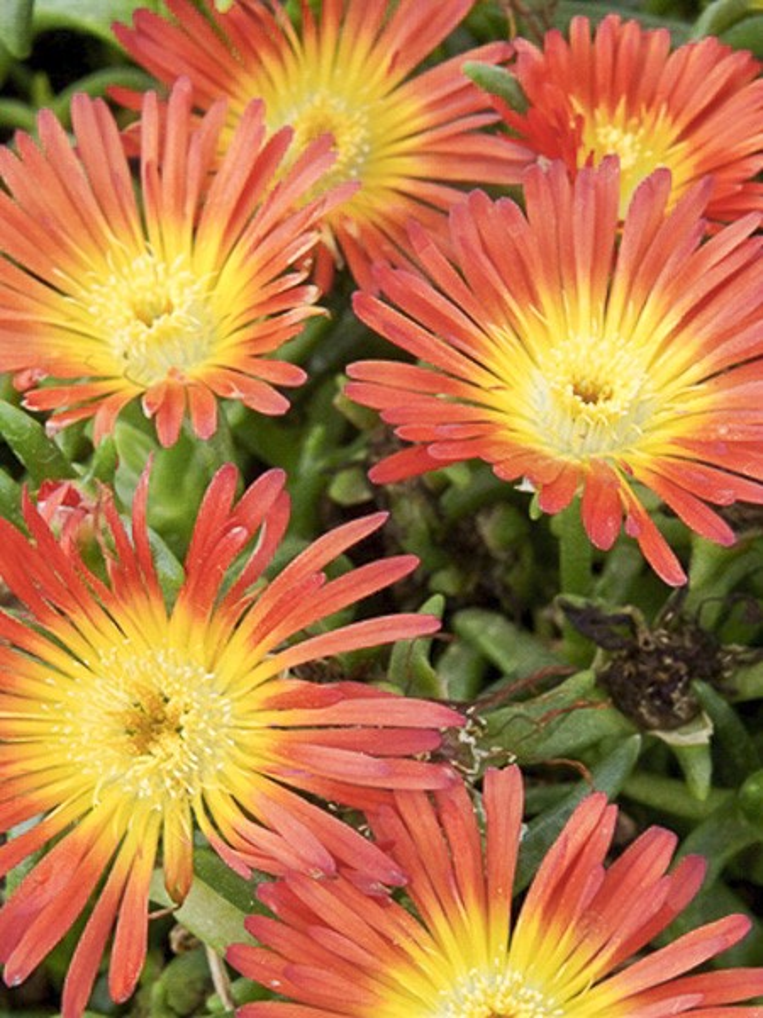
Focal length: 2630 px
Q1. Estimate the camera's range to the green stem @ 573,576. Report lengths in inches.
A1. 9 inches

